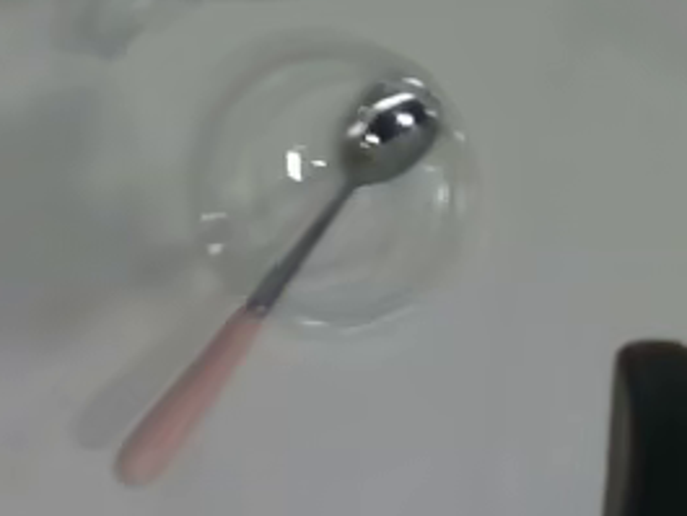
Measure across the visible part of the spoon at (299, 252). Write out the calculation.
Physical size ≈ 15.3 cm
Endpoints: (126, 484), (425, 85)
Size in the image = √((425 - 126)² + (484 - 85)²) = 499 px
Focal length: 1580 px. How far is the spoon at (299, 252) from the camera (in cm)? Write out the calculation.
Depth = focal length · physical size / size in the image = 1580 · 15.3 / 499 = 48.4 cm
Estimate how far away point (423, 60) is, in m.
0.506
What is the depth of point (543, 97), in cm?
51.8
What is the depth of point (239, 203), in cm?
48.9
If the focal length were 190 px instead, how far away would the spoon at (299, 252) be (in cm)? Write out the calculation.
Depth = focal length · physical size / size in the image = 190 · 15.3 / 499 = 5.8 cm
